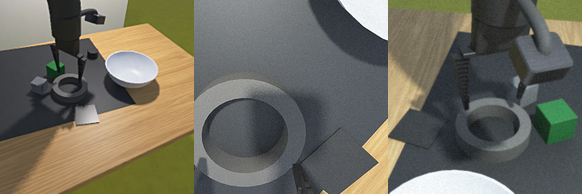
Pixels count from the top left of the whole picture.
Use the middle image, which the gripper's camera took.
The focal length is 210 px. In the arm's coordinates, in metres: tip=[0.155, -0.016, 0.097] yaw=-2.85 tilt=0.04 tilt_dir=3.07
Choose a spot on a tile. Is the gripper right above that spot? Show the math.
Tile: pixel (338, 162)
Spot straight below the gripper: (246, 129)
Gap right in the picture ≈ 0.098 m
Gap up in the picture ≈ -0.041 m
Picture right, in the arm's axes = (cos(yaw), sin(yaw)) = (cos(-2.85), sin(-2.85)) = (-0.958, -0.287)
Picture up, in the arm's axes = (-sin(yaw), cos(yaw)) = (0.287, -0.958)
Move = gap right × picture right + gap up × picture up = 0.098 × (-0.958, -0.287) + (-0.041) × (0.287, -0.958) = (-0.106, 0.011) m
Target = tip + move = (0.155, -0.016) + (-0.106, 0.011) = (0.049, -0.005) m
Length of the move = √((-0.106)² + 0.011²) = 0.107 m
Lined up (within 0.02 m)? 0.107 ≥ 0.02, so no
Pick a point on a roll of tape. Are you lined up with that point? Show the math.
Roll of tape: pixel (234, 165)
Spot straight below the gripper: (246, 129)
Gap right in the picture ≈ -0.012 m
Gap up in the picture ≈ -0.032 m
Picture right, in the arm's axes = (cos(yaw), sin(yaw)) = (cos(-2.85), sin(-2.85)) = (-0.958, -0.287)
Picture up, in the arm's axes = (-sin(yaw), cos(yaw)) = (0.287, -0.958)
Move = gap right × picture right + gap up × picture up = -0.012 × (-0.958, -0.287) + (-0.032) × (0.287, -0.958) = (0.002, 0.034) m
Target = tip + move = (0.155, -0.016) + (0.002, 0.034) = (0.157, 0.018) m
Length of the move = √(0.002² + 0.034²) = 0.034 m
Lined up (within 0.02 m)? 0.034 ≥ 0.02, so no
